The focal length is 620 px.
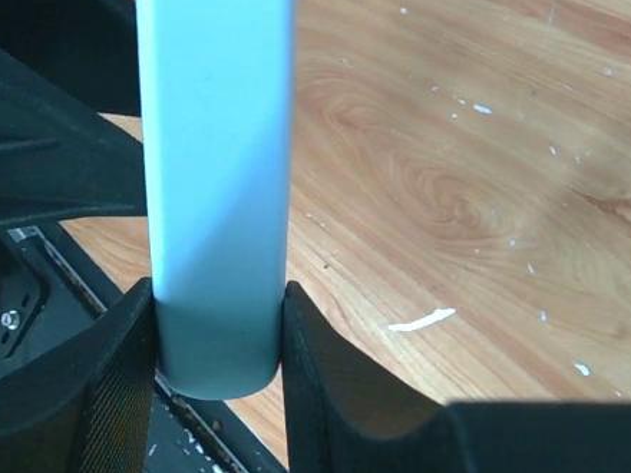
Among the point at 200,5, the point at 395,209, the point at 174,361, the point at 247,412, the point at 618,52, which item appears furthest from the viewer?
the point at 247,412

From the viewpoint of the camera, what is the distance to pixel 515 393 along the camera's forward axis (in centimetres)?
29.0

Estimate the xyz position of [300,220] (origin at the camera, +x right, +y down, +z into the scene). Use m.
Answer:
(-0.009, -0.009, 0.346)

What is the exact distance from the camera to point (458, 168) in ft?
1.012

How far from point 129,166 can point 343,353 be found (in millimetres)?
71

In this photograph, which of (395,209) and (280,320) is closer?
(280,320)

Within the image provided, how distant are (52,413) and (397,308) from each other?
0.848 feet

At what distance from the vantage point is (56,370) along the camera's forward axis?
3.38 inches

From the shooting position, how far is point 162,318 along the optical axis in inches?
4.90

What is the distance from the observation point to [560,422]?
0.036m

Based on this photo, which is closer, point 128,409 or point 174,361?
point 128,409

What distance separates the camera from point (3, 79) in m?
0.123

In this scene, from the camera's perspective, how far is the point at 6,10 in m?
0.155

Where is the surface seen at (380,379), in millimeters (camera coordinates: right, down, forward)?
(9, 20, 91)

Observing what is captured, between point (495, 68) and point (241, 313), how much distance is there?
0.746 ft

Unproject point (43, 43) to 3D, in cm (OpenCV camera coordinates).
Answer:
(-7.5, -5.3, 16.1)

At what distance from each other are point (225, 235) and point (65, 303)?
13.85 inches

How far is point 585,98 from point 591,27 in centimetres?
3.2

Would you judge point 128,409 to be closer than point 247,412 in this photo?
Yes

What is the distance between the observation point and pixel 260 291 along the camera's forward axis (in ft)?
0.403

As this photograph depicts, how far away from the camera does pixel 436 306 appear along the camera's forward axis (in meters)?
0.308

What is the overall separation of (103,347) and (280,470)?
0.271m

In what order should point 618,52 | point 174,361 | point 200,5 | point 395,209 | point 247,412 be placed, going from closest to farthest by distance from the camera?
1. point 200,5
2. point 174,361
3. point 618,52
4. point 395,209
5. point 247,412
